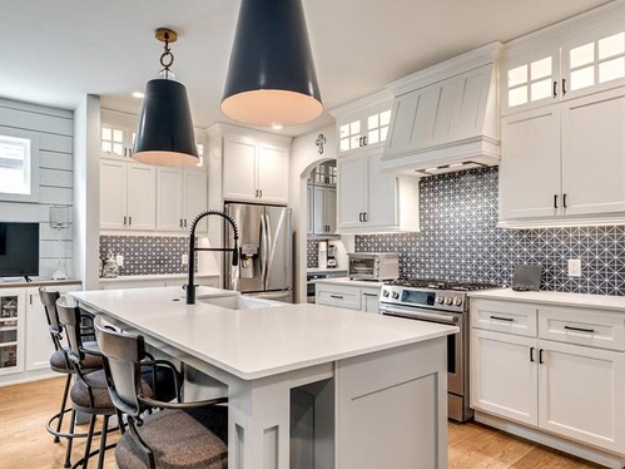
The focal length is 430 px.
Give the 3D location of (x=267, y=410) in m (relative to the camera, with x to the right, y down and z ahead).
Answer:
(-0.13, 0.51, 1.22)

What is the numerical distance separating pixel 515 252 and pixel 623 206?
93 centimetres

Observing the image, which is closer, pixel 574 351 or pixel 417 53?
pixel 574 351

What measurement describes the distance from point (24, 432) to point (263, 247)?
295 centimetres

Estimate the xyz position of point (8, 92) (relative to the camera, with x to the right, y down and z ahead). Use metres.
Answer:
(-2.99, -1.39, 4.08)

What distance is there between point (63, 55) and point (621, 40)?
12.9 feet

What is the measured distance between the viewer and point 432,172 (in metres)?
3.92

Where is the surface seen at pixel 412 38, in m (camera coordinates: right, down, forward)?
(0.72, -1.42, 3.15)

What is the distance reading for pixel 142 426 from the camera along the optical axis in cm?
156

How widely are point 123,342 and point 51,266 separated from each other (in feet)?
12.5

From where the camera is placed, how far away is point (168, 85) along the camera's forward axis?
2.87 meters

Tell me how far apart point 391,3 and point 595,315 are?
2.24 meters

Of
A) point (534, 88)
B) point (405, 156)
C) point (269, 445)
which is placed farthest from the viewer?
point (405, 156)

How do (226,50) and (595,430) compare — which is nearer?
(595,430)

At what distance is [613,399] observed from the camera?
2.46m

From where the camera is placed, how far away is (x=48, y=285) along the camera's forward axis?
13.3 feet

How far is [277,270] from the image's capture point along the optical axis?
17.3 feet

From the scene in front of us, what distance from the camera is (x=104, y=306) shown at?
2.36 meters

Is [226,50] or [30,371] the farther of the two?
[30,371]

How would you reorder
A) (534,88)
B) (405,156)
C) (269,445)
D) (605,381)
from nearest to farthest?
(269,445), (605,381), (534,88), (405,156)

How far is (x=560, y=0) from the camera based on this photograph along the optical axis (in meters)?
2.69

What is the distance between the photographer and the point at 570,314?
8.66 feet

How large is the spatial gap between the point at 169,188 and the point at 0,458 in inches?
123
